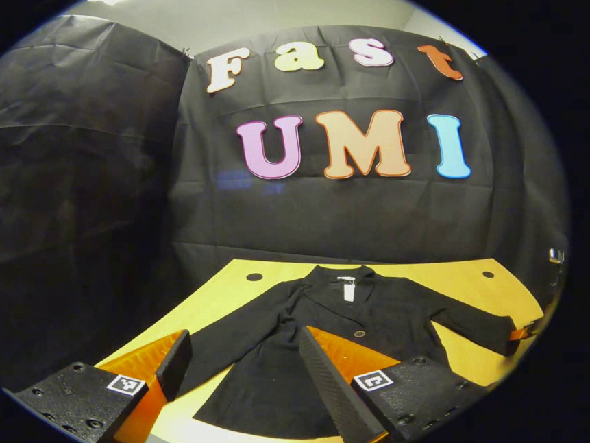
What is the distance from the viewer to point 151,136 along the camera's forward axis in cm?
73.5

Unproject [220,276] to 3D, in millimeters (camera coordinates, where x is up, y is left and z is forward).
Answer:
(-189, 217, 599)

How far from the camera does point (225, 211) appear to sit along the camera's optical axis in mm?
953

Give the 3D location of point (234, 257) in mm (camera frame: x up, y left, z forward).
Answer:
(-194, 283, 978)

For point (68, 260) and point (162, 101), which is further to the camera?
point (162, 101)

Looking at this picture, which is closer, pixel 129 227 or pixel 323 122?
pixel 129 227

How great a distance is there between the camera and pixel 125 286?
60.1cm

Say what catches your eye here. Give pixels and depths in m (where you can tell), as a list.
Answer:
- black jacket (353, 315): 0.392 m
- yellow wooden table (473, 280)

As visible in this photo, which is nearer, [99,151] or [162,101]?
[99,151]

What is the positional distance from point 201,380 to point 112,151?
81.8 centimetres

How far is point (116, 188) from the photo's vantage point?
572 mm

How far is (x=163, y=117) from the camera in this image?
2.622ft

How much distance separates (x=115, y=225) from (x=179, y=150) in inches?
22.39

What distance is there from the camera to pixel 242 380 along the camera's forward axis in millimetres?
237

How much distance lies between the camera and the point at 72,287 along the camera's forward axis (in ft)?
1.163

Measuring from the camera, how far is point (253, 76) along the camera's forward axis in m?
0.820

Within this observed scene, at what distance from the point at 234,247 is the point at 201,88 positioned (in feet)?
3.223

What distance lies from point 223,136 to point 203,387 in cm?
103.9
